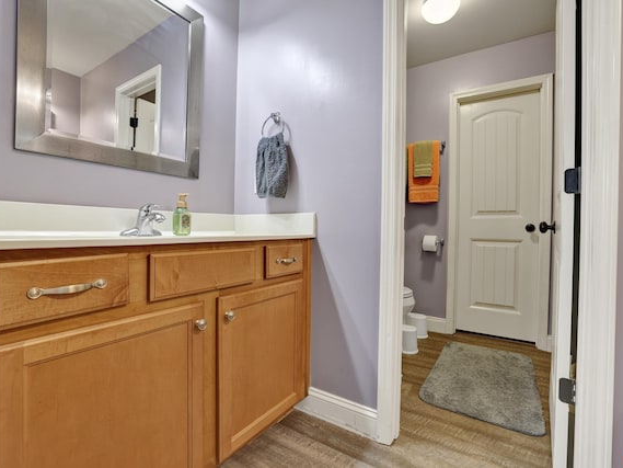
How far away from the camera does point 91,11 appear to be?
129 centimetres

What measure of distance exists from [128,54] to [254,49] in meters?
0.63

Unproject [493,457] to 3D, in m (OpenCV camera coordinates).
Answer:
(0.70, 0.86, 1.20)

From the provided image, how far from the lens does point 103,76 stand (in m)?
1.34

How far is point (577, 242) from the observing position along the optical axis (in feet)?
3.29

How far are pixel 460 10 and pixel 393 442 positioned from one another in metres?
2.58

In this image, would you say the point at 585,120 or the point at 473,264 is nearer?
the point at 585,120

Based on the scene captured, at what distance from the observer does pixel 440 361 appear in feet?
6.78

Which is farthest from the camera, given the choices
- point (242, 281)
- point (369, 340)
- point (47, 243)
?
point (369, 340)

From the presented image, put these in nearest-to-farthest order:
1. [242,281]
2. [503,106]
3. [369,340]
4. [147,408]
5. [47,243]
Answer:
1. [47,243]
2. [147,408]
3. [242,281]
4. [369,340]
5. [503,106]

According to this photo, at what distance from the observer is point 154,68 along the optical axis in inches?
59.7

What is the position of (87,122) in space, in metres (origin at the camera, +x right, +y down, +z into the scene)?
(-0.89, -0.44, 1.29)

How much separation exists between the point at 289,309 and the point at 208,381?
0.44m

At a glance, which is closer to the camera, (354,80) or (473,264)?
(354,80)

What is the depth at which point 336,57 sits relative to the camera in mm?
1448

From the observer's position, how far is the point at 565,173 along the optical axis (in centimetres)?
100

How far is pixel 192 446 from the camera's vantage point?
3.19ft

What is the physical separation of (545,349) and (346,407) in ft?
5.86

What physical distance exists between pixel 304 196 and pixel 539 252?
6.38 feet

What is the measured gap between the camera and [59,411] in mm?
720

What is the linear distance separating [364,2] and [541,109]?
1742mm

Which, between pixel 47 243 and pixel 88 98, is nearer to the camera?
pixel 47 243

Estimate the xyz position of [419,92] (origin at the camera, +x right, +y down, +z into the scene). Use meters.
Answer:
(0.96, -1.25, 2.76)
